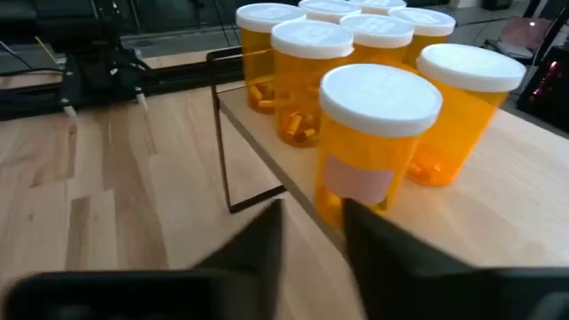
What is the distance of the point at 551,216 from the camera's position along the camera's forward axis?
0.150 meters

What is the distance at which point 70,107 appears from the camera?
44.7 cm

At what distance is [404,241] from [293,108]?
0.117m

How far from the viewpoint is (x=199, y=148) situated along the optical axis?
407 millimetres

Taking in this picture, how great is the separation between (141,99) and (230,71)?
17.6cm

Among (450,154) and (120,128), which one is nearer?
(450,154)

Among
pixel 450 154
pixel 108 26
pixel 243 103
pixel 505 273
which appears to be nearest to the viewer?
pixel 505 273

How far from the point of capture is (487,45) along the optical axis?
296.6cm

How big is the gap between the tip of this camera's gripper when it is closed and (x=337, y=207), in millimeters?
27

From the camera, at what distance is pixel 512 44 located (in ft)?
9.375

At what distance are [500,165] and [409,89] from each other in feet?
0.371

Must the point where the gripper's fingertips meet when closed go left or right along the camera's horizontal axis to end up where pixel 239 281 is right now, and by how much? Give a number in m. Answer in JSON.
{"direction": "left", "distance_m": 0.018}

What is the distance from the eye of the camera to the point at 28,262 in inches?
10.59

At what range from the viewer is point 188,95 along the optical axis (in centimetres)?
51.9

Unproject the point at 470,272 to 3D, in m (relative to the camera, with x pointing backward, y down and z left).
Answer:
(-0.041, 0.016, -0.026)

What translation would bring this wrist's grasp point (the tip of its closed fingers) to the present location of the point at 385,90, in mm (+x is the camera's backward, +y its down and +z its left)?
(-1, -45, -26)

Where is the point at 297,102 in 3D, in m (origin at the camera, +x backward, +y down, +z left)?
(-0.169, -0.034, -0.004)

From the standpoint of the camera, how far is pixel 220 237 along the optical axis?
0.300 meters

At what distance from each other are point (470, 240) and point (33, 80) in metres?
0.711

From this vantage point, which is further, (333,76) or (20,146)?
(20,146)

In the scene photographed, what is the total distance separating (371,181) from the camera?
0.117m

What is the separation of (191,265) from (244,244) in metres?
0.238

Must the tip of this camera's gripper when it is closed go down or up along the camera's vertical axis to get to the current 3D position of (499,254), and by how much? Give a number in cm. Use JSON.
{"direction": "down", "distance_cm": 2.5}

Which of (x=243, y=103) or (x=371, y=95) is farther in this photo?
(x=243, y=103)

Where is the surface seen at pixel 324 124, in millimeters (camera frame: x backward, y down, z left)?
(-113, -14, -13)

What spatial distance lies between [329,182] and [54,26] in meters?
0.480

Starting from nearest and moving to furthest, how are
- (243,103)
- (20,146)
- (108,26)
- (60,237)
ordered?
(243,103) → (60,237) → (20,146) → (108,26)
